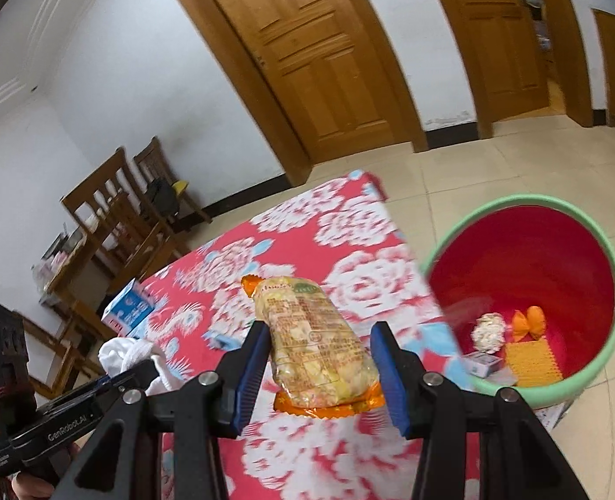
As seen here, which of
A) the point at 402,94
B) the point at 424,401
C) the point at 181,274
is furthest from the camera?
the point at 402,94

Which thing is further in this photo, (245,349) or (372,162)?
(372,162)

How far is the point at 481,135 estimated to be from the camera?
129.9 cm

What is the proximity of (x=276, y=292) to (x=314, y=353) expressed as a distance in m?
0.044

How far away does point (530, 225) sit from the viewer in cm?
25.4

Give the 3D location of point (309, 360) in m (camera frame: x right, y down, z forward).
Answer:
(0.000, 0.045, 0.103)

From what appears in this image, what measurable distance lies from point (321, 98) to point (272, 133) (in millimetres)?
425

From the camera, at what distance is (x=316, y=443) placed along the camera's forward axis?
6.50 inches

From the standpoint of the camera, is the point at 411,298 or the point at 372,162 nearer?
the point at 411,298

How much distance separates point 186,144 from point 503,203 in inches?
83.37

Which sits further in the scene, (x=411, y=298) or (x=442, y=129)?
(x=442, y=129)

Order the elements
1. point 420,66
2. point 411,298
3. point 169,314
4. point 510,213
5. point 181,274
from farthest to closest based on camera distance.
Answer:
point 420,66
point 181,274
point 169,314
point 510,213
point 411,298

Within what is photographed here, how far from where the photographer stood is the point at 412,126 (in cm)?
141.2

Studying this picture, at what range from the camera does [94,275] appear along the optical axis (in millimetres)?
2022

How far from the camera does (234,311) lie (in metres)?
0.328

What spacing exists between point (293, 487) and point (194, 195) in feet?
7.806

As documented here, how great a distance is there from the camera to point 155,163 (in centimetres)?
191.8

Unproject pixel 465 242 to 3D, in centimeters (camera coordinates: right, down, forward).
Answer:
(20.0, -1.0, 30.1)

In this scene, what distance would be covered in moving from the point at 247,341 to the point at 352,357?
0.044 m

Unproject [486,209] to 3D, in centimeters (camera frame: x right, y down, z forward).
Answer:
(22.1, -5.3, 27.9)

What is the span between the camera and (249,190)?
2066 mm

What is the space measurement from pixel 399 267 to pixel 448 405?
0.202 m

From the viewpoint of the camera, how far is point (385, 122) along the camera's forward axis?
1635 mm
